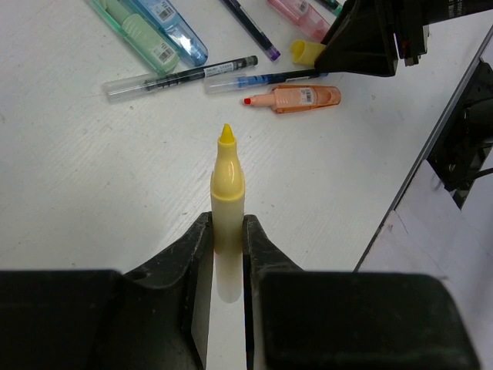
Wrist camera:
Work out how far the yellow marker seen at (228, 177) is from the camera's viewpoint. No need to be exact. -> approx. 5 inches
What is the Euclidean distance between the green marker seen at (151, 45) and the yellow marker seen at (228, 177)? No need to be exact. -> approx. 7 inches
